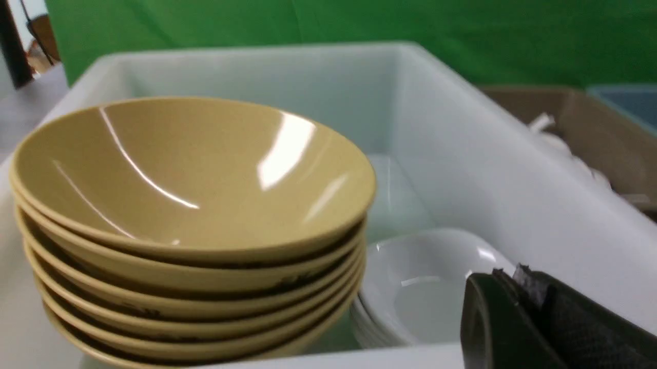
(1) What's the camera depth reading for pixel (116, 292)?
Solution: Depth: 0.217 m.
(2) If you measured straight from pixel (489, 168) to pixel (220, 213) with a ruler, what would you get?
Solution: Just about 0.235 m.
(3) I'd like the distance from the camera to pixel (438, 236).
Solution: The depth is 0.395 m.
